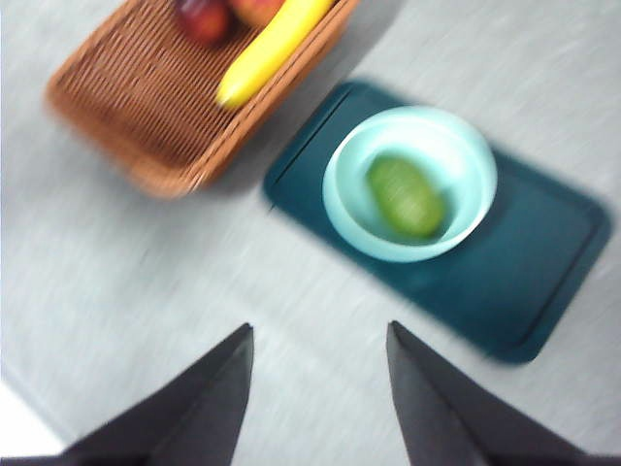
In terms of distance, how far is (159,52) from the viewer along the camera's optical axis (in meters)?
0.450

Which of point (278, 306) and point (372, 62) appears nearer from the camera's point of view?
point (278, 306)

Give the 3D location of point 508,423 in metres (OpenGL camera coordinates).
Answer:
(0.032, -0.032, -0.073)

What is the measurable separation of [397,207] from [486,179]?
6.7 centimetres

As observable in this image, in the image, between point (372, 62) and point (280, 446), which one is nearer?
point (280, 446)

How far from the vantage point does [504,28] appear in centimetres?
42.8

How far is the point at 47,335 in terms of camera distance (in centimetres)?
38.9

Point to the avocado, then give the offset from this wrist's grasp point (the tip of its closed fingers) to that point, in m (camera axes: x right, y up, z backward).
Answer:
(407, 197), offset (0.065, 0.055, -0.202)

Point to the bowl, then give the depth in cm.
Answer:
[456,146], 34.2 cm

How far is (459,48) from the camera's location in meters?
0.428

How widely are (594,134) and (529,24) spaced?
0.424 feet

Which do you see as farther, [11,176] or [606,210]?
[11,176]

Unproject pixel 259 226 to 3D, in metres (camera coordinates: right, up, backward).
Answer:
(-0.053, 0.005, -0.395)

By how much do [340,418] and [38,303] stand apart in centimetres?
28.9

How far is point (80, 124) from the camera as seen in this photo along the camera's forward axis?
0.386 m

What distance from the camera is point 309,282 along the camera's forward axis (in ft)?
1.222

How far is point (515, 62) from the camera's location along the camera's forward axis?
0.414m

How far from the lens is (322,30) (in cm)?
38.1

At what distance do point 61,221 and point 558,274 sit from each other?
44.4 centimetres
